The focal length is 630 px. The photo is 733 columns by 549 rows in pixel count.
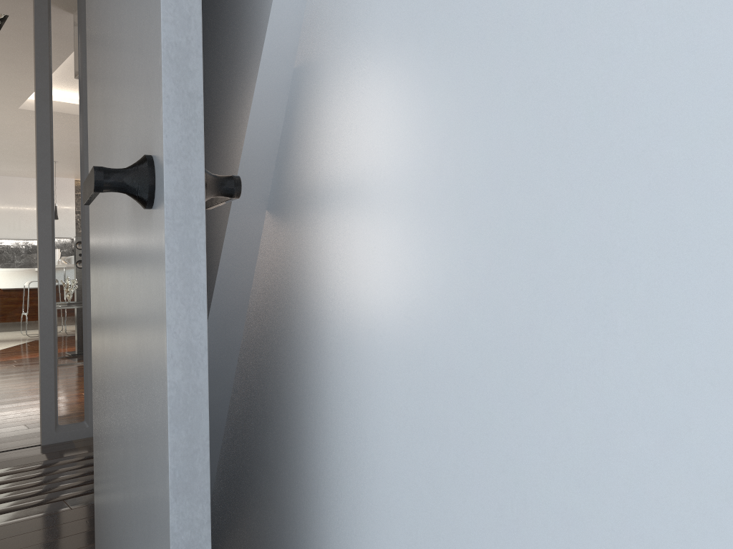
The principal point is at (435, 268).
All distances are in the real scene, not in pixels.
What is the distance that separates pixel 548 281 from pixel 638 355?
0.08 m

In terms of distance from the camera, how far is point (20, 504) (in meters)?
2.38

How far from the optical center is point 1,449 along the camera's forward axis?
3150 mm

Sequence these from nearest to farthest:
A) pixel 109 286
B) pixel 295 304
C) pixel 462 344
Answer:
1. pixel 462 344
2. pixel 295 304
3. pixel 109 286

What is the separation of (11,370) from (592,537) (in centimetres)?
677

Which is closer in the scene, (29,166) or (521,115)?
(521,115)

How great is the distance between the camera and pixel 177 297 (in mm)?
642

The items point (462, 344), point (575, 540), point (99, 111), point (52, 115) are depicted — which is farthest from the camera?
point (52, 115)

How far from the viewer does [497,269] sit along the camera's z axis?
0.46 metres

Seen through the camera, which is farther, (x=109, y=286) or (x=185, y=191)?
(x=109, y=286)

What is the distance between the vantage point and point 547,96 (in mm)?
416

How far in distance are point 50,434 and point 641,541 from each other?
362cm

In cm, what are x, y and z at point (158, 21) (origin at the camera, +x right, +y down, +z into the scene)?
(-29, -25, 65)

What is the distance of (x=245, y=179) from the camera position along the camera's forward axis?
877 mm

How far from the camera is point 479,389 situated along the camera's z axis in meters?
0.49

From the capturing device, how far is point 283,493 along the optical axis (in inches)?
34.7

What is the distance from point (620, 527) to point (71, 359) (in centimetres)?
359

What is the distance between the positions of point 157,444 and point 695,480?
0.58 metres

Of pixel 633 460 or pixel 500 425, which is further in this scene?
pixel 500 425

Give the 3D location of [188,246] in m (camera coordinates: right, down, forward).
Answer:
(-0.25, -0.02, 0.65)

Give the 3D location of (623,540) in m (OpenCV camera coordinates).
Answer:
(0.11, 0.16, 0.37)

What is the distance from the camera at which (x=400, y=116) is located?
58 cm

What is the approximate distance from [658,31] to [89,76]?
1372mm
